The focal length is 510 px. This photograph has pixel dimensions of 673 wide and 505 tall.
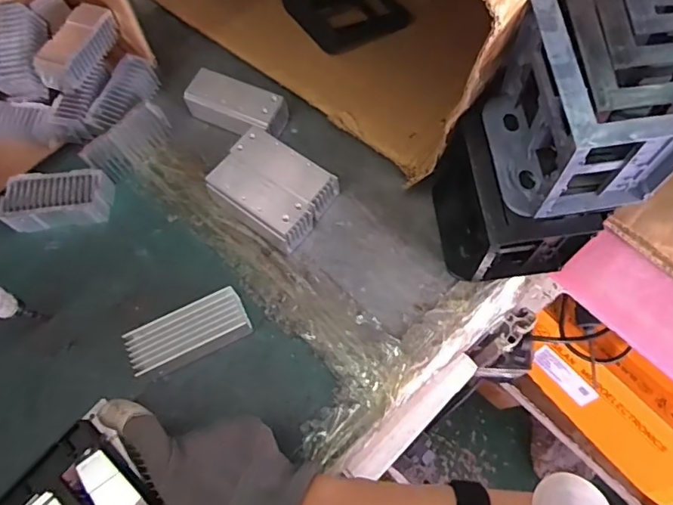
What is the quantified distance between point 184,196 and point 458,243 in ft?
0.924

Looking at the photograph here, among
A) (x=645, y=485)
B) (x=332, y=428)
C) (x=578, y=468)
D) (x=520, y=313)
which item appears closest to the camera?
(x=332, y=428)

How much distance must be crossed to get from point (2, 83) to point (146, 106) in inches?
5.44

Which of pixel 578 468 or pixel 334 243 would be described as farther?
pixel 578 468

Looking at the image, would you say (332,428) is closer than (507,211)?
No

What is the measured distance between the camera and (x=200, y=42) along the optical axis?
24.01 inches

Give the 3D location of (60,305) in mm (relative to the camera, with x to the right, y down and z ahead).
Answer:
(-266, 51, 498)

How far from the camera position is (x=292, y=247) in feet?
1.632

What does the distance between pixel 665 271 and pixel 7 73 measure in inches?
26.49

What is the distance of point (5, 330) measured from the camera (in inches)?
19.48

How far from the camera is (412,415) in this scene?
497 millimetres

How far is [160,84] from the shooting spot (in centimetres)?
57.6

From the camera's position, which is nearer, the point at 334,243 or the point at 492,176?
the point at 492,176

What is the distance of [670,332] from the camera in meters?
0.449

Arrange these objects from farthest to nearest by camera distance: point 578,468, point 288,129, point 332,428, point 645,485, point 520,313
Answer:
point 578,468 > point 645,485 > point 288,129 > point 520,313 > point 332,428

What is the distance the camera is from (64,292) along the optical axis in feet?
1.646

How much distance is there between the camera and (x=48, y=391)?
0.466 metres

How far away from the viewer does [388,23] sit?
584 millimetres

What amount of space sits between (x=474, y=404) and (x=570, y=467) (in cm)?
22.7

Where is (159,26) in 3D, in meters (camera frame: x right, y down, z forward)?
(-0.219, -0.280, 0.638)

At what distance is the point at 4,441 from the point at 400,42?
55.8cm

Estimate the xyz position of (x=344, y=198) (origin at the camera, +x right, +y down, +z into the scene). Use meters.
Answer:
(0.009, -0.055, 0.518)

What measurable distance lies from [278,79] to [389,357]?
328 mm
